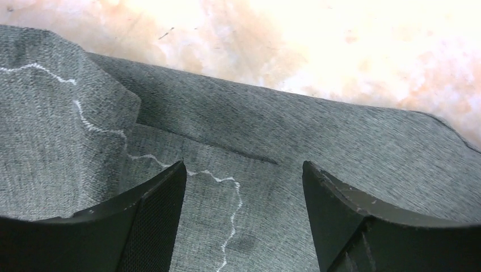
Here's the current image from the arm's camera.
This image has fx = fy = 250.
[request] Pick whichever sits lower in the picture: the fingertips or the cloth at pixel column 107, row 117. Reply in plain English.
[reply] The fingertips are lower in the picture.
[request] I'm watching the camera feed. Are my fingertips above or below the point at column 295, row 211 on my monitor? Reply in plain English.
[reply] The fingertips appear above the point at column 295, row 211 in the image.
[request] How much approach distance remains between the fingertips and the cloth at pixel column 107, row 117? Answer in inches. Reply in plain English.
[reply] Depth-wise, along the approach, the cloth at pixel column 107, row 117 lies in front of the fingers by 0.5 inches.
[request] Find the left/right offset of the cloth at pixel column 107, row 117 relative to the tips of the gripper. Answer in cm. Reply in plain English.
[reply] Centering the tool tip on the cloth at pixel column 107, row 117 calls for a sideways translation of 7.7 centimetres left.
